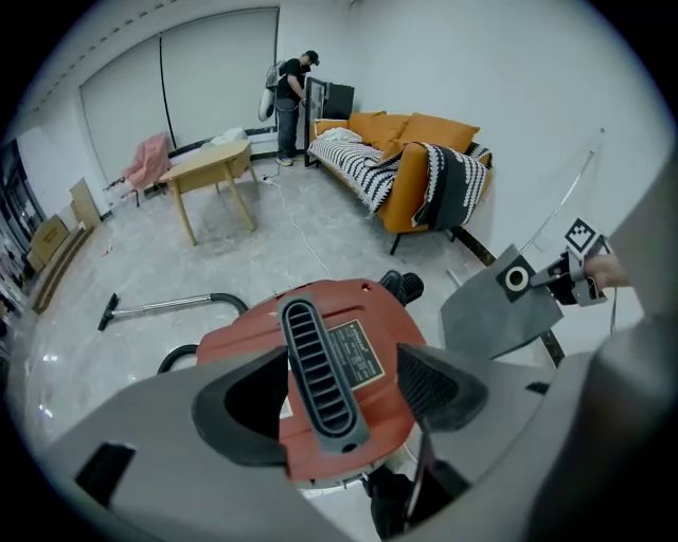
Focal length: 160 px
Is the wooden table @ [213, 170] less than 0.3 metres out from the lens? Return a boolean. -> False
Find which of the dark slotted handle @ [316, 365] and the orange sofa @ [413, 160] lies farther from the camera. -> The orange sofa, it's more distant.
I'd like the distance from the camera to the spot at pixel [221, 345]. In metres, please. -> I'd estimate 0.142 metres.
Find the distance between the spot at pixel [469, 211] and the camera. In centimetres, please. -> The camera is 70.7 centimetres from the spot at pixel [469, 211].
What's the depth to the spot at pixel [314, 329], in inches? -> Around 4.6 inches.
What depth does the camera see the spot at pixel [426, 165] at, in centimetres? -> 48.6 centimetres or so.
